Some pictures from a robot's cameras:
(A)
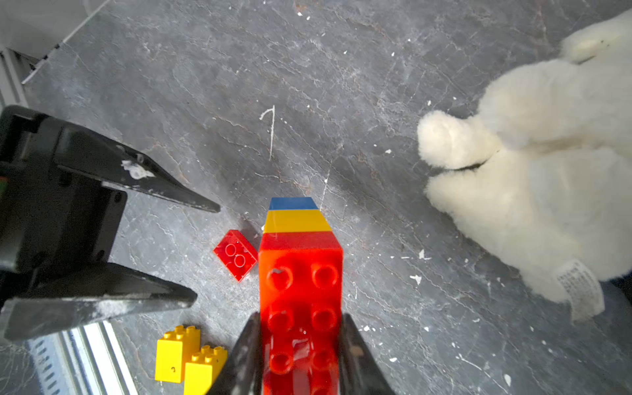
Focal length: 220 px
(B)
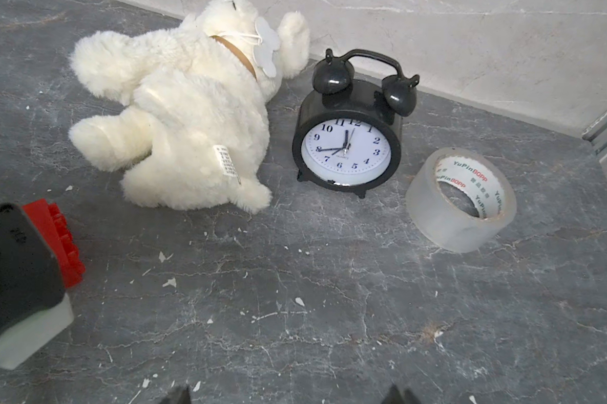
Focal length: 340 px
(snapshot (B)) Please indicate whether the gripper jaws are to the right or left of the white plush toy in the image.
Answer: right
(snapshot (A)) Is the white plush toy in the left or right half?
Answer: right
